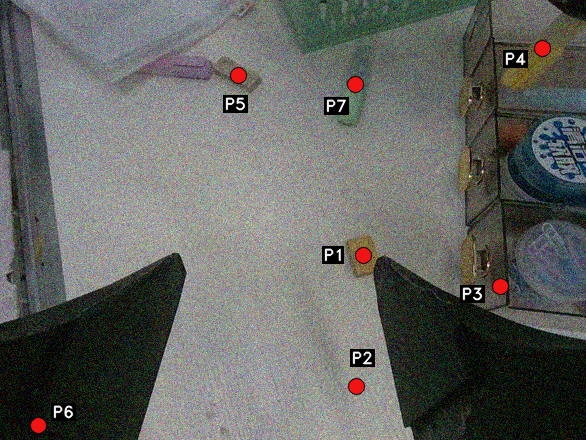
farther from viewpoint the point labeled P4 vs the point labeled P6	The point labeled P4.
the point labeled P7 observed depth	37.2 cm.
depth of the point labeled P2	28.2 cm.
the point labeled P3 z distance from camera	24.5 cm.
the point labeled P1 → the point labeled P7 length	18.3 cm.
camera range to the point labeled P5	39.3 cm.
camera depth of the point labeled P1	30.8 cm.
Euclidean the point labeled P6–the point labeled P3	26.1 cm.
